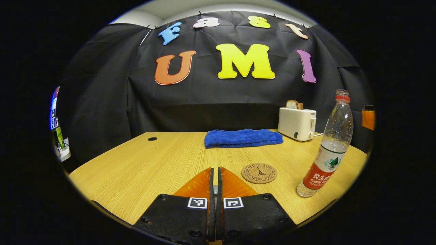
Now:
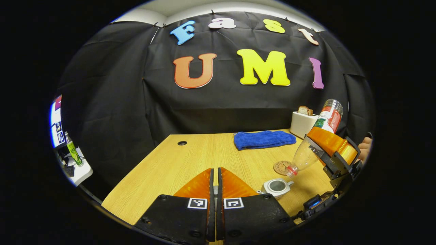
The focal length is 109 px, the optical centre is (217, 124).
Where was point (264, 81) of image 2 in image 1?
[244, 75]
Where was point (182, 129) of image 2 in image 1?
[160, 127]
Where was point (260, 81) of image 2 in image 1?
[240, 75]
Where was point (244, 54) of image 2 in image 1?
[222, 48]
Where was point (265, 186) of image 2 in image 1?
hidden
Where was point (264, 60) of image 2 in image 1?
[244, 53]
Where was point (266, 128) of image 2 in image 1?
[250, 127]
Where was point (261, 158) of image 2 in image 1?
[229, 158]
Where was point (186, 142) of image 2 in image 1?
[156, 138]
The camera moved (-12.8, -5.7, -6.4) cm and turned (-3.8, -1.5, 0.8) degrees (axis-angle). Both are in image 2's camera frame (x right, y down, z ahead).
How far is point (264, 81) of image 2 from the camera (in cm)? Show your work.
Same point in image 1: (244, 75)
Lens distortion: too large to triangulate
Depth by eye ≈ 58.6 cm
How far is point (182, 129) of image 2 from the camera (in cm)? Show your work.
Same point in image 1: (160, 127)
Lens distortion: too large to triangulate
Depth by eye ≈ 73.3 cm
